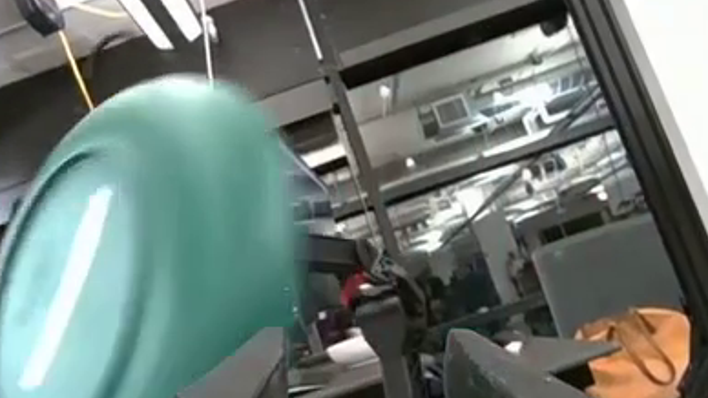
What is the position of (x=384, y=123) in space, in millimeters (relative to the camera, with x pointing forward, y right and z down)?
(3627, 169, -445)

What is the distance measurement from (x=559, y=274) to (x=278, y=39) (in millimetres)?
2055

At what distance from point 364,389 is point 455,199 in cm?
265.0

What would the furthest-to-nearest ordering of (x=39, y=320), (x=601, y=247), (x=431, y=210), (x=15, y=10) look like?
1. (x=431, y=210)
2. (x=15, y=10)
3. (x=601, y=247)
4. (x=39, y=320)

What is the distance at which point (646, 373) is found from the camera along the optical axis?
1.751 meters

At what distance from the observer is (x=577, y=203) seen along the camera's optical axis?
3.547 metres

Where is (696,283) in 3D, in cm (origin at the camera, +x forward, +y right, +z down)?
(66.8, 36.9, 9.4)

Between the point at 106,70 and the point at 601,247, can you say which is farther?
the point at 106,70

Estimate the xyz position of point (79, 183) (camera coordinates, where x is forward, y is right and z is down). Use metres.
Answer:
(0.288, -0.139, -0.008)

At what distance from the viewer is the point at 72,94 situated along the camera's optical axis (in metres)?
3.312

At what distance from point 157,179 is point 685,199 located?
627 mm

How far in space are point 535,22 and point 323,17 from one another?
118.6 centimetres

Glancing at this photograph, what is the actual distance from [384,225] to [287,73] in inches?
39.45

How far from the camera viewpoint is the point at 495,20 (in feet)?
11.024

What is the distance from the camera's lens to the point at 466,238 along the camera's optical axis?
11.547ft

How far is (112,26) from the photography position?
3244 mm

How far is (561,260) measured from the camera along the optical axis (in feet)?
6.711

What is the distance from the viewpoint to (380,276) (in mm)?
721

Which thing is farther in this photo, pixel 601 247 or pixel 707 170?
pixel 707 170

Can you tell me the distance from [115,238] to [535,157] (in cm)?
356.3

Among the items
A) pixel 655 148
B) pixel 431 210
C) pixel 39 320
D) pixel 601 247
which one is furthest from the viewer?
pixel 431 210

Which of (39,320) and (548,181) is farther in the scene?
(548,181)

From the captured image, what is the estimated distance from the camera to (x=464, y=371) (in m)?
0.091
